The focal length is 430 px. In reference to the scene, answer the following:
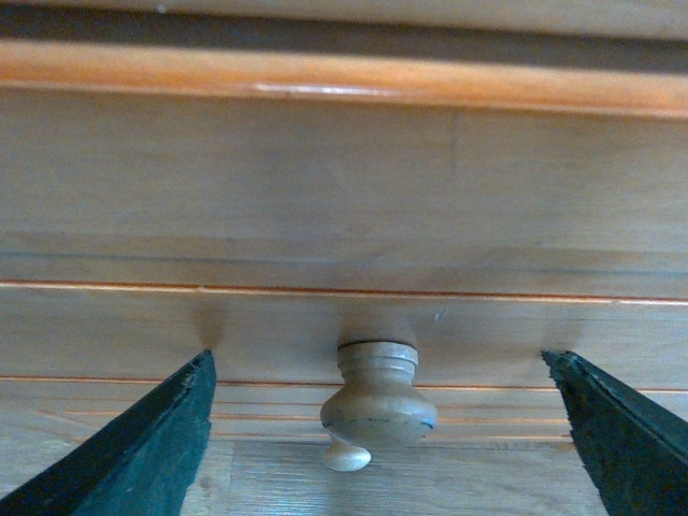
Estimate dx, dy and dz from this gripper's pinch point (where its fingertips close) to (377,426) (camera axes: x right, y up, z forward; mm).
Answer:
(-1, -10, -14)

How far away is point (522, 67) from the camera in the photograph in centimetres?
3.9

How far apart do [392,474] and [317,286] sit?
16.30 inches

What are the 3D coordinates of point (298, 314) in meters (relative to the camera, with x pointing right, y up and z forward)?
(-0.009, -0.010, 0.080)

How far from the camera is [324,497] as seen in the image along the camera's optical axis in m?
0.413

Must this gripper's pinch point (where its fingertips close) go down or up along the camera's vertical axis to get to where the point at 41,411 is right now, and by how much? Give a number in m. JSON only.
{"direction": "down", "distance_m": 0.034}

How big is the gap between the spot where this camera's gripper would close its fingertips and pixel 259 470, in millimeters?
360

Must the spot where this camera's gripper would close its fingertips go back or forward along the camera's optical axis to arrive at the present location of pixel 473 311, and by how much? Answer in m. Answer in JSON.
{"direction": "back", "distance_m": 0.022}

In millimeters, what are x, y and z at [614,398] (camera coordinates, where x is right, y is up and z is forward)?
(51, -25, 80)

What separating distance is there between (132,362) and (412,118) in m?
0.096

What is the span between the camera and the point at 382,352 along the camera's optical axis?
0.300 ft

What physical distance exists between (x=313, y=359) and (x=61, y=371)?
0.226ft

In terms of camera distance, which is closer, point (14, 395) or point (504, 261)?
point (504, 261)

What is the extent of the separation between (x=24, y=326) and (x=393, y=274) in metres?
0.074

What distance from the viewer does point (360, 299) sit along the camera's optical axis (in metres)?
0.073

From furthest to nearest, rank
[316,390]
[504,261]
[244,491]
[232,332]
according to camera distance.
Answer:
[244,491], [316,390], [232,332], [504,261]

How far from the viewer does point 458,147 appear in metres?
0.045

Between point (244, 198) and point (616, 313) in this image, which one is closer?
point (244, 198)

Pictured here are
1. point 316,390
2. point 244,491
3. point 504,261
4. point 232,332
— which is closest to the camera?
point 504,261

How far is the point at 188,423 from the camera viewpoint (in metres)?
0.083

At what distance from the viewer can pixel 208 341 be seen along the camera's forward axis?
93mm

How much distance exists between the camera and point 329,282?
2.70 inches

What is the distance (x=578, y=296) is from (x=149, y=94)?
0.231ft

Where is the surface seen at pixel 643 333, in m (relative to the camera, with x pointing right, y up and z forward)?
(0.063, -0.015, 0.089)

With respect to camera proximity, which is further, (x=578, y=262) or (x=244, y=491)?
(x=244, y=491)

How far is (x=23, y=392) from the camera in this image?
0.136 metres

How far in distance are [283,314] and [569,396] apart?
0.066 m
